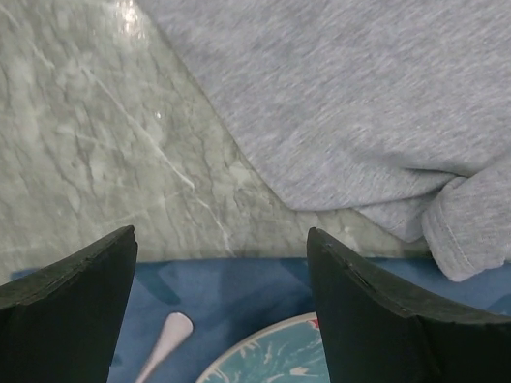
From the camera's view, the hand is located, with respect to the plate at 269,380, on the left.
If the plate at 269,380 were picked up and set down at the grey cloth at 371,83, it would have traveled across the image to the right.
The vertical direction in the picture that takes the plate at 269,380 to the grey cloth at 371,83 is up.
